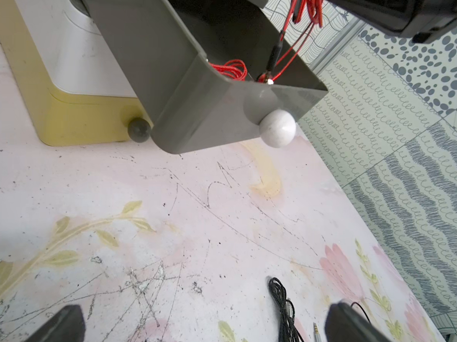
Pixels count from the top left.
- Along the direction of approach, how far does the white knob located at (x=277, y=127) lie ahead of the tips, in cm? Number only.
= 12.9
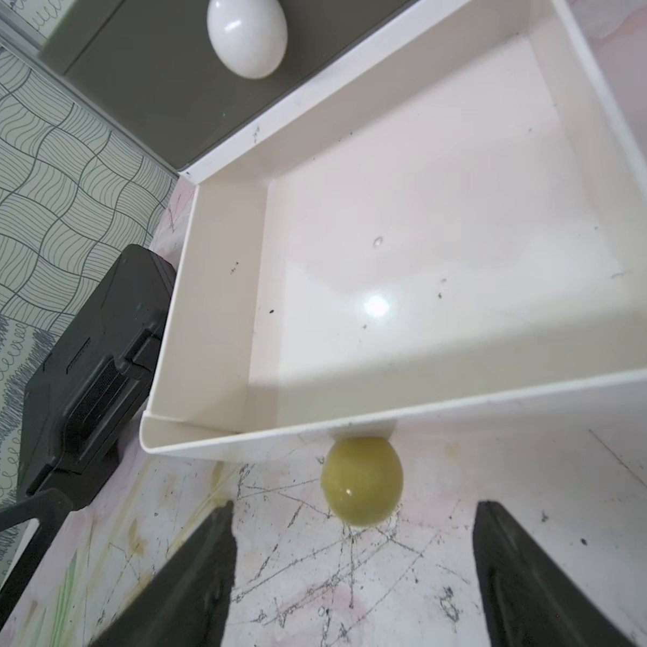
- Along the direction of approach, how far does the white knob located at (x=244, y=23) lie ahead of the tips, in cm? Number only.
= 9.3
